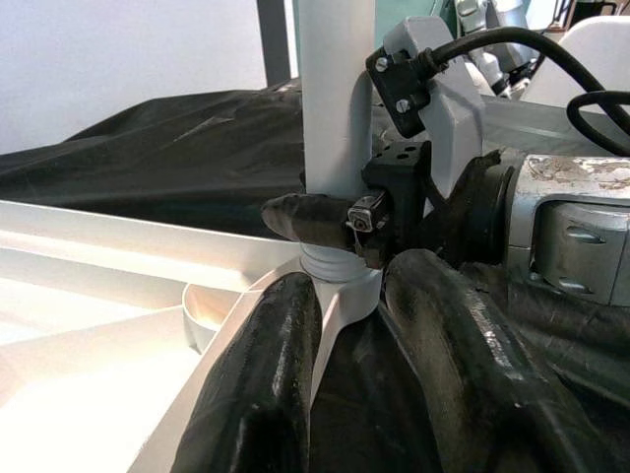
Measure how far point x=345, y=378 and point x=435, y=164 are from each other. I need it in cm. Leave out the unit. 12.4
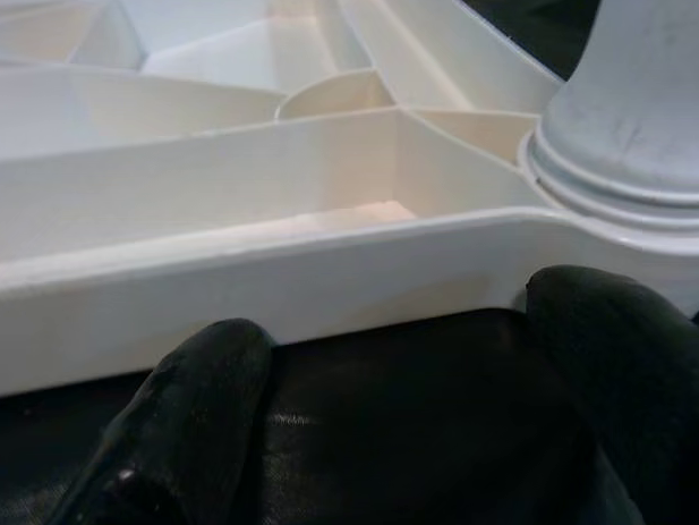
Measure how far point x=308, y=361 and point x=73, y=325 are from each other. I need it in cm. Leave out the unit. 4.7
